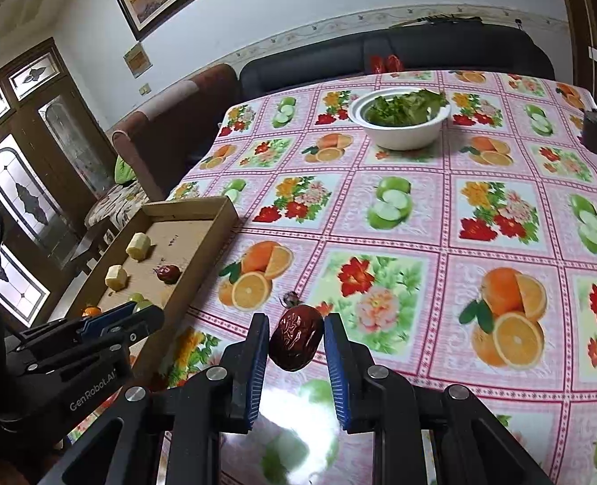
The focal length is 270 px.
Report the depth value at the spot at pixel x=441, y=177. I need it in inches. Looks like 11.3in.
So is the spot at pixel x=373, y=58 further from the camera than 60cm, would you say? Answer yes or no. yes
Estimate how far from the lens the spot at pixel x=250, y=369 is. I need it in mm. Maybe 80mm.
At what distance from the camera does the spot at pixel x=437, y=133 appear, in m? Somewhere near 0.316m.
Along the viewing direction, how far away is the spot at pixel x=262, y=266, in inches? Depth: 11.2in.
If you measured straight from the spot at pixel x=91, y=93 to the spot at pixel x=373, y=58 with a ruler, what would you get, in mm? Approximately 3178mm.
